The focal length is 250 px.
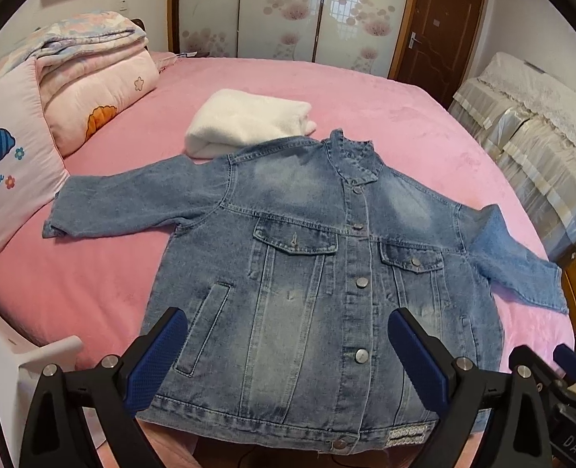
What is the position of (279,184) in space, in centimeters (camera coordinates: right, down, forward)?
(-1.5, -9.0, 44.7)

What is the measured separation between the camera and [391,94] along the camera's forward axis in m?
1.059

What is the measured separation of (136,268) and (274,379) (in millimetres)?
244

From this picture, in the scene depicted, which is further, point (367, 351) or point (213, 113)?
point (213, 113)

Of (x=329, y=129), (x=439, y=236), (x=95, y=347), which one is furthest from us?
(x=329, y=129)

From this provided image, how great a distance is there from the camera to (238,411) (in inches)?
8.92

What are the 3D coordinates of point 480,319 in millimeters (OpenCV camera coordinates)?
(321, 138, 302)

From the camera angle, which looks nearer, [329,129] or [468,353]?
[468,353]

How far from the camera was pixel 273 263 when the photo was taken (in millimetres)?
346

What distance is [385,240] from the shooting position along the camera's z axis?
39.7cm

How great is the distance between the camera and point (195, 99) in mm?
767

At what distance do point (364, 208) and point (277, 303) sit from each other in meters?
0.246

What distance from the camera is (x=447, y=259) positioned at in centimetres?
37.8

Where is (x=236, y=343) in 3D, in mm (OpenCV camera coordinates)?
(-61, 128, 267)

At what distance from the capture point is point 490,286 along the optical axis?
0.356m

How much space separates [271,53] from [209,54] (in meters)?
0.570

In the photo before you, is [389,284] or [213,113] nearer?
[389,284]

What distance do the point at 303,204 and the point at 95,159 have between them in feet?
1.838

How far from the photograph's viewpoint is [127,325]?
255 millimetres

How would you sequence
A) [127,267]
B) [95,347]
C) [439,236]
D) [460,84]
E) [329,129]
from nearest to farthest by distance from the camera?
1. [95,347]
2. [127,267]
3. [439,236]
4. [329,129]
5. [460,84]

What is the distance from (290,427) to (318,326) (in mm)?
133

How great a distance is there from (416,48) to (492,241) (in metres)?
2.789

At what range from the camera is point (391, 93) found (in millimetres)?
1078
